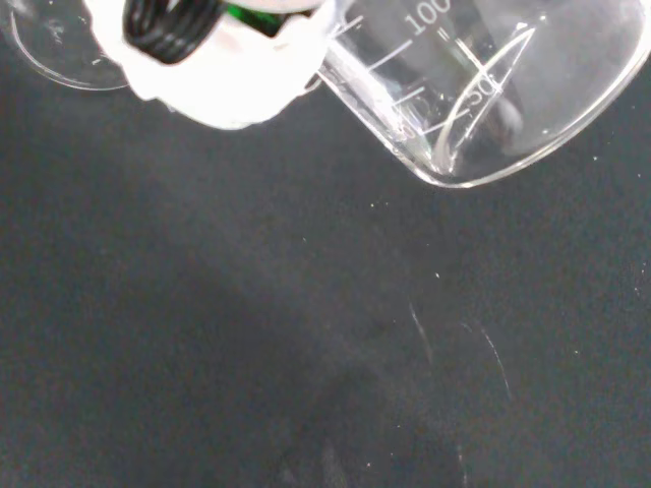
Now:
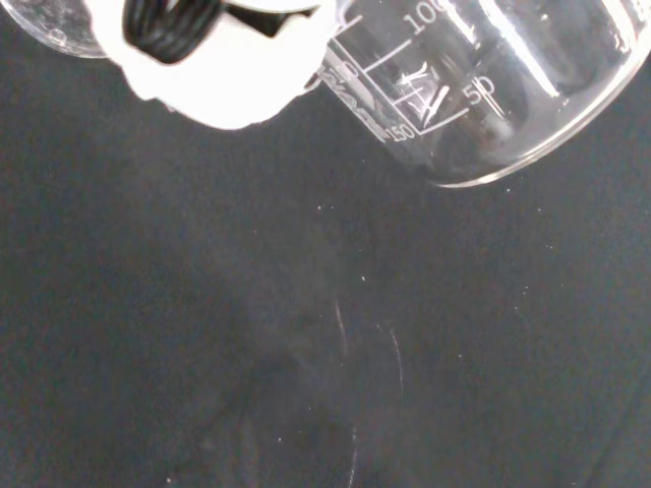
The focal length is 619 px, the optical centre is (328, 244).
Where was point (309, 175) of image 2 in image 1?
[355, 172]
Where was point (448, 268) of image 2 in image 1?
[539, 253]
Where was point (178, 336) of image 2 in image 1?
[236, 358]
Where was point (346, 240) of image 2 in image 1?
[409, 235]
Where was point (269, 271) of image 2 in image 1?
[326, 279]
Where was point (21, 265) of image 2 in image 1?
[62, 301]
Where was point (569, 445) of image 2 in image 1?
out of view
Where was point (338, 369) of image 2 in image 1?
[426, 379]
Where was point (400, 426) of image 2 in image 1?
[516, 440]
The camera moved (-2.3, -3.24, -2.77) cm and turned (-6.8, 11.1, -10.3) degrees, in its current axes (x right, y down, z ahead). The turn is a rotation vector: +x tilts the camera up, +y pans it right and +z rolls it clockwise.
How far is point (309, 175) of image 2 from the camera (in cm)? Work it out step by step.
In image 1: (355, 172)
Lens distortion: small
Without the rotation = (355, 172) rotated by (6.8, -11.1, 10.3) degrees = (254, 91)
Shift in y = 91 - 175 = -84 px
Pixels from centre = 91 - 244 = -153 px
Depth = (focal length · move down - pixels from centre · move ahead) / shift = (619 · (-3.24) - (-153) · (-2.77)) / (-84) = (-2005.56 - 423.81) / (-84) = -2429.37 / (-84) = 28.9 cm
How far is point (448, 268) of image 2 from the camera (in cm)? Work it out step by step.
In image 1: (539, 253)
Lens distortion: small
Without the rotation = (539, 253) rotated by (6.8, -11.1, 10.3) degrees = (414, 206)
Shift in y = 206 - 268 = -62 px
Pixels from centre = 206 - 244 = -38 px
Depth = (focal length · move down - pixels from centre · move ahead) / shift = (619 · (-3.24) - (-38) · (-2.77)) / (-62) = (-2005.56 - 105.26) / (-62) = -2110.82 / (-62) = 34.0 cm
